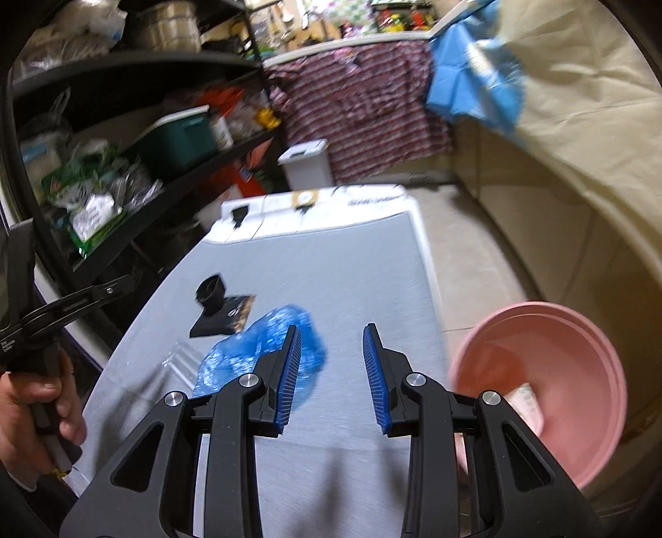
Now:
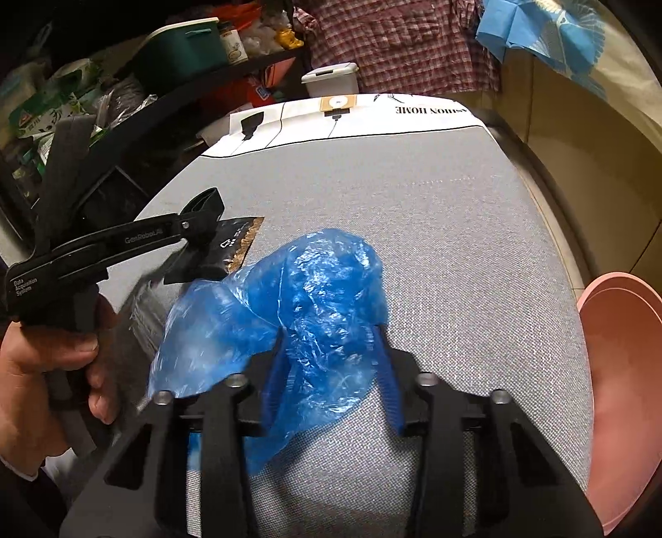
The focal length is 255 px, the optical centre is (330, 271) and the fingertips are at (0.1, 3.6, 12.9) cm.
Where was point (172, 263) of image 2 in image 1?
[195, 325]
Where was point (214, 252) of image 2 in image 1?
[224, 318]
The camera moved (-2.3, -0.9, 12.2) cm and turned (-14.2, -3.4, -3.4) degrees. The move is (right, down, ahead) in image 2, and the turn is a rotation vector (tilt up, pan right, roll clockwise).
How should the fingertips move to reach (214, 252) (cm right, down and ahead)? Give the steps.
In image 1: (224, 318)
Lens distortion: too large to triangulate
Depth ≈ 19.5 cm
Right of the camera ≈ -9.7 cm
Down from the camera ≈ -1.6 cm
From the fingertips = (right, down, depth) - fingertips = (-9.7, -1.6, 19.5) - (0.1, 3.6, 12.9) = (-9.8, -5.2, 6.6) cm
If I closed now, would that point be between the fingertips? no
